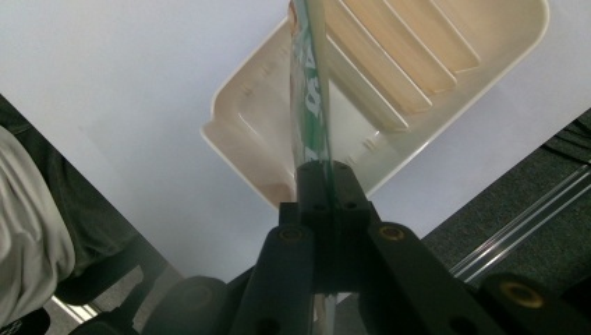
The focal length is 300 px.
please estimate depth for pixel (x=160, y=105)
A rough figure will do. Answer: 31 centimetres or so.
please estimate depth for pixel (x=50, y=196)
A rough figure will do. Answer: 44 centimetres or so.
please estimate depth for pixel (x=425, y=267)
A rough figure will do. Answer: 6 centimetres or so.
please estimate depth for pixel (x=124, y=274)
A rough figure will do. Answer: 57 centimetres or so.
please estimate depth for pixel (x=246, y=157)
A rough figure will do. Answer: 27 centimetres or so.
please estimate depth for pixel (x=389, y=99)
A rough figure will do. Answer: 29 centimetres or so.
